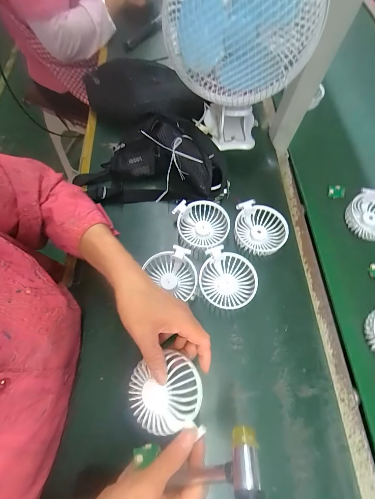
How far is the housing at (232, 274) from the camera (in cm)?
40.3
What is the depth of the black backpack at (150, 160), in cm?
45.9
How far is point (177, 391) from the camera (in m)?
0.27
